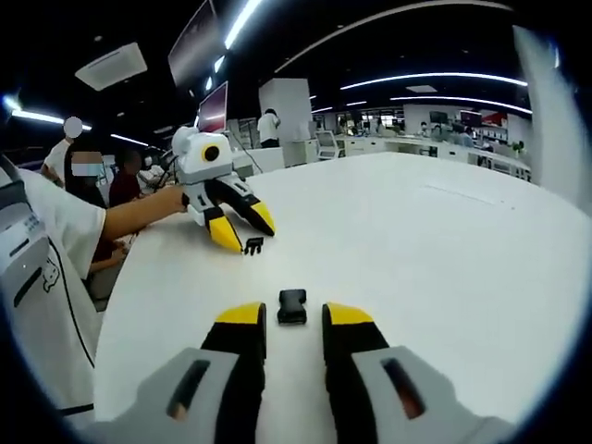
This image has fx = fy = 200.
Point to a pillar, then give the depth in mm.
(282, 106), 4347 millimetres
